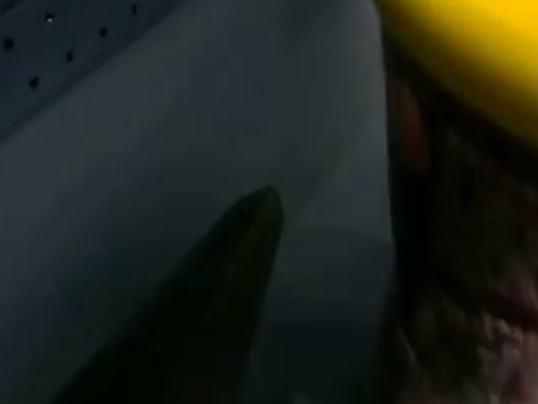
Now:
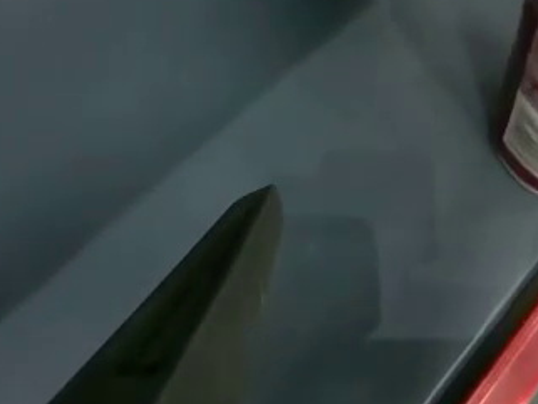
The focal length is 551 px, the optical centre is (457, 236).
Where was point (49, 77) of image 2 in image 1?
out of view
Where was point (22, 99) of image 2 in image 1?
out of view
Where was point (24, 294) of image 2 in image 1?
out of view
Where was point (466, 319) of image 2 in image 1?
out of view
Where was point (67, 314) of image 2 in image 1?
out of view
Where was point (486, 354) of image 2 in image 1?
out of view
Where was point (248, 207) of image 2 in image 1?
on the gripper
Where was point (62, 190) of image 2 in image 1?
out of view
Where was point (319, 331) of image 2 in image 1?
out of view
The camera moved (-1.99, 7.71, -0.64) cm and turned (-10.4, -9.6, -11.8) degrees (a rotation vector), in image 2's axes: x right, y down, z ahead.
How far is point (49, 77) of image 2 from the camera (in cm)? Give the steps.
Same point in image 1: out of view, so can't triangulate
Depth ≈ 23.7 cm
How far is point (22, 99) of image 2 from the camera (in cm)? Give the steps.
Same point in image 1: out of view, so can't triangulate
Depth ≈ 23.2 cm
